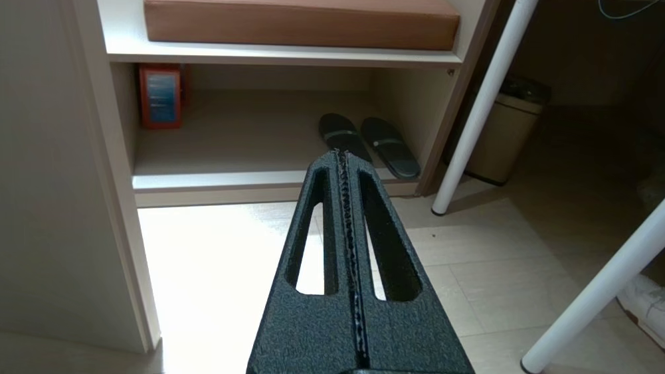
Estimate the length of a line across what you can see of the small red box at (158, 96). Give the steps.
True size ≈ 11.3 cm
Edge pixels: (140, 97), (182, 95)
Apparent size = √((182 − 140)² + (97 − 95)²) = 42 px
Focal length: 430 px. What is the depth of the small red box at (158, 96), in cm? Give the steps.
Distance from the camera = focal length × true size ÷ apparent size = 430 × 11.3 ÷ 42 = 115.7 cm
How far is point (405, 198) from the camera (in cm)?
124.2
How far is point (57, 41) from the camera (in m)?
0.436
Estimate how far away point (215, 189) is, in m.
1.133
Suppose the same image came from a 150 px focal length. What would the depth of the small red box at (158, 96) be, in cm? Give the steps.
Distance from the camera = focal length × true size ÷ apparent size = 150 × 11.3 ÷ 42 = 40.4 cm
